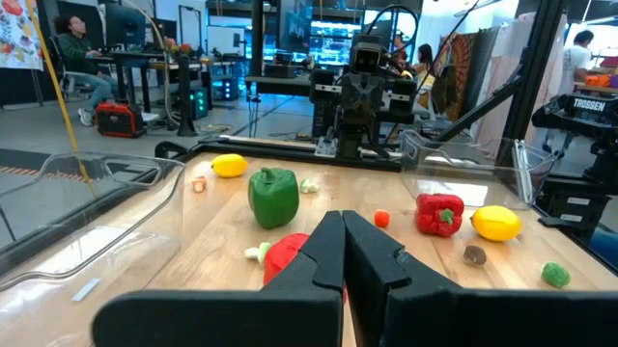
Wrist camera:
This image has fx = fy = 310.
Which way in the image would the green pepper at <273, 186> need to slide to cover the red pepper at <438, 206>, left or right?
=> Right
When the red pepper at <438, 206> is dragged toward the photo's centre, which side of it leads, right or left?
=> Left
